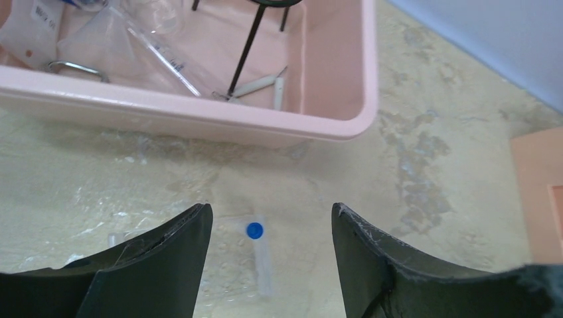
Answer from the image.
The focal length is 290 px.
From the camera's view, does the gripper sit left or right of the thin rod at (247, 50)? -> Right.
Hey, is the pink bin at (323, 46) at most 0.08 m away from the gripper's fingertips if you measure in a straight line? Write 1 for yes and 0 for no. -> 0
